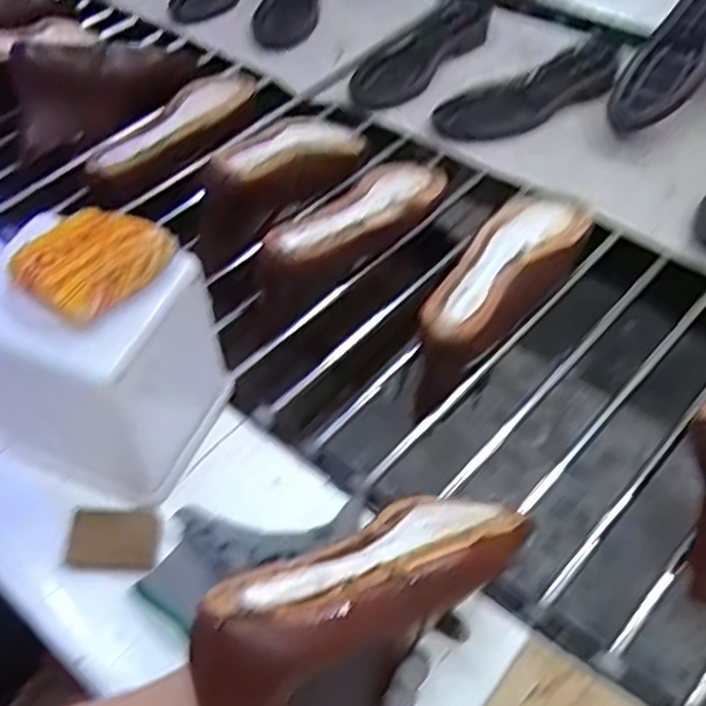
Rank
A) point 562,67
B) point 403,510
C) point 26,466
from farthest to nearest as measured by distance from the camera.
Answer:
point 562,67, point 26,466, point 403,510

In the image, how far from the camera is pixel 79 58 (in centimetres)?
96.2

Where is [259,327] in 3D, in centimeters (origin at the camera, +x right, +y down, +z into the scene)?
(-9.9, -2.6, 75.5)

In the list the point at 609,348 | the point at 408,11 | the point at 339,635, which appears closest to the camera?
the point at 339,635

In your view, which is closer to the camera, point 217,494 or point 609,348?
point 217,494

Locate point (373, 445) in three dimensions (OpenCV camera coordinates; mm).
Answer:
(18, 86, 667)

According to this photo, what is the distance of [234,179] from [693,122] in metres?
0.610

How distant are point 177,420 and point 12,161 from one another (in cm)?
56.3

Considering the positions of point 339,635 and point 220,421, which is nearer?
point 339,635

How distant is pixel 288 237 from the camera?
28.47 inches

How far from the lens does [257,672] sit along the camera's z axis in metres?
0.335

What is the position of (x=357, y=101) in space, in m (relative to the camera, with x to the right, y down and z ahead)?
(0.004, -0.345, 1.033)

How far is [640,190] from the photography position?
2.968 feet

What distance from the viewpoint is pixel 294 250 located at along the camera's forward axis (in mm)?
723

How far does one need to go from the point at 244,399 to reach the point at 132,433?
0.134m

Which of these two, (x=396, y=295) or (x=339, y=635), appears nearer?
(x=339, y=635)

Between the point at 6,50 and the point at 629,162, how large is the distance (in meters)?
0.822

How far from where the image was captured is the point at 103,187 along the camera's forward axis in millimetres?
886

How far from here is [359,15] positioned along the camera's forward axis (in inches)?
46.82

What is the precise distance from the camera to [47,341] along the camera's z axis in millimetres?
470

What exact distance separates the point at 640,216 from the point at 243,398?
0.511 meters

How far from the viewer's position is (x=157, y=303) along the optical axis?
50.1 cm

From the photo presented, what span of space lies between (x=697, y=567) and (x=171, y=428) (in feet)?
1.423
